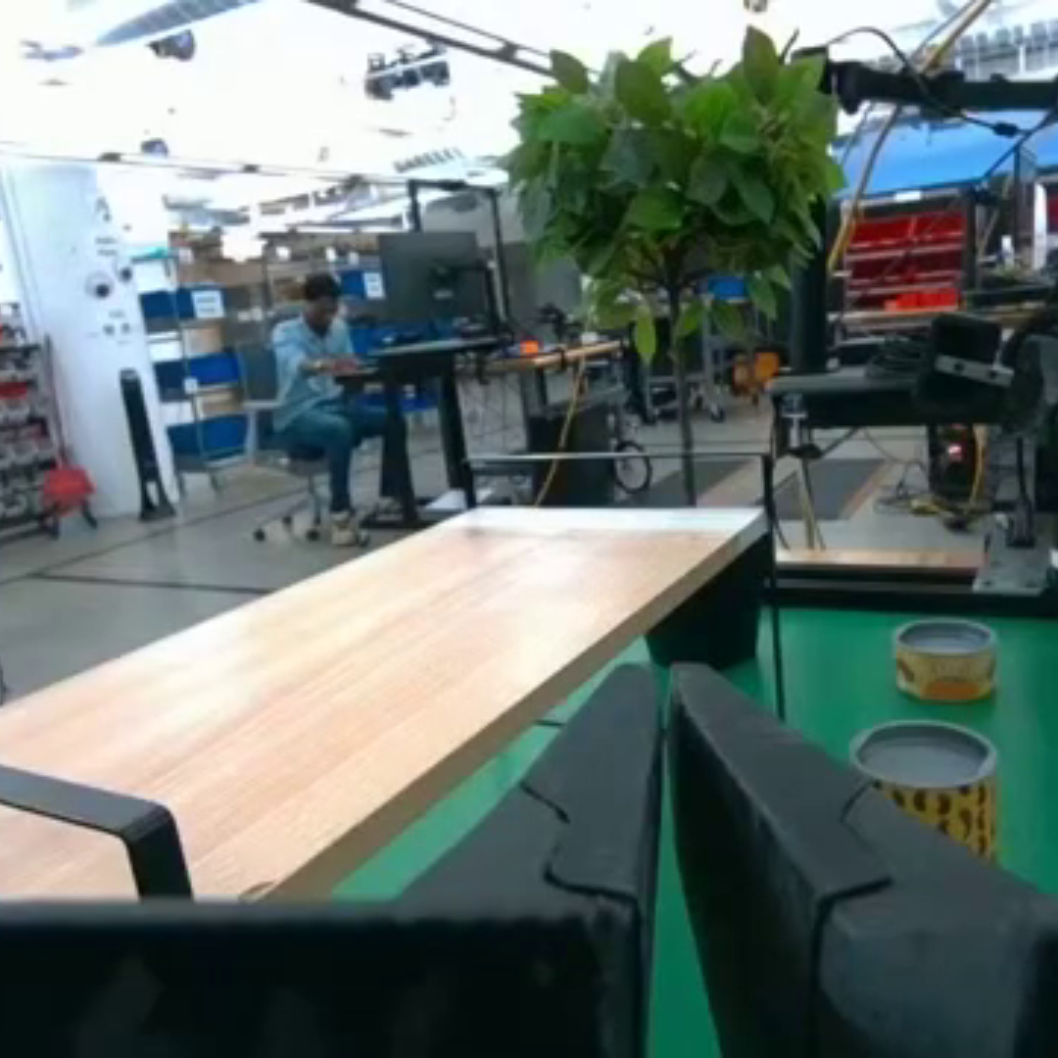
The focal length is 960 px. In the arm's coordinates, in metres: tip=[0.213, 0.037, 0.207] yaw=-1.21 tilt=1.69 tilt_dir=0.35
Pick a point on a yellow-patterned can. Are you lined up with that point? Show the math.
Yellow-patterned can: at (930, 762)
Going straight down, the gripper lands: below the picture
Error right in the picture ~ 0.136 m
Error up in the picture ~ 0.294 m
Picture right, in the arm's axes = (cos(yaw), sin(yaw)) = (cos(-1.21), sin(-1.21)) = (0.353, -0.936)
Picture up, in the arm's axes = (-sin(yaw), cos(yaw)) = (0.936, 0.353)
Move = error right * picture right + error up * picture up = 0.136 * (0.353, -0.936) + 0.294 * (0.936, 0.353) = (0.323, -0.024) m
Target = tip + move = (0.213, 0.037) + (0.323, -0.024) = (0.536, 0.013) m
Distance to move = sqrt(0.323**2 + (-0.024)**2) = 0.324 m
Lined up (within 0.02 m)? 0.324 >= 0.02, so no
